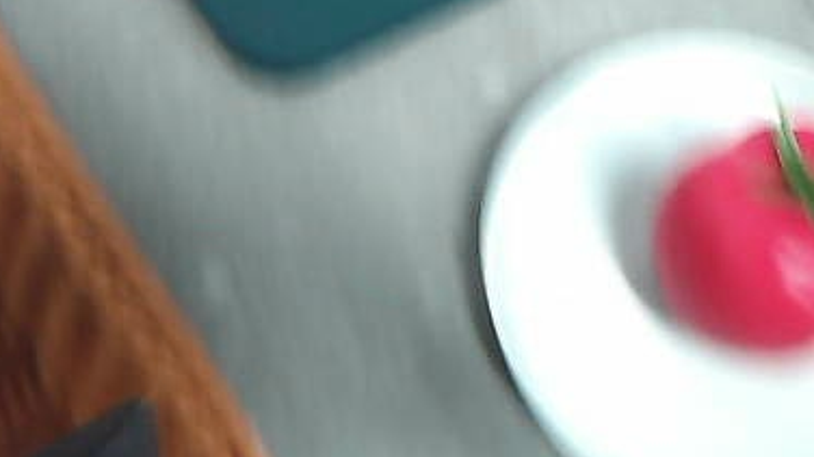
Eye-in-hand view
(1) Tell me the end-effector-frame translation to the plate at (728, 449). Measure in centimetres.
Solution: Right: 6.8 cm, then down: 12.5 cm, then forward: 17.0 cm.
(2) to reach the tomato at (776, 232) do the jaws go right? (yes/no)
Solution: Yes.
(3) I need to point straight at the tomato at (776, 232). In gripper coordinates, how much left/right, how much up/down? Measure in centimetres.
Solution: Right: 7.5 cm, then down: 4.4 cm.
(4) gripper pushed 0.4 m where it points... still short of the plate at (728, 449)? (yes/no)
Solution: No.
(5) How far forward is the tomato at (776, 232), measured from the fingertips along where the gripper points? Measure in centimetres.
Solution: 16.3 cm.
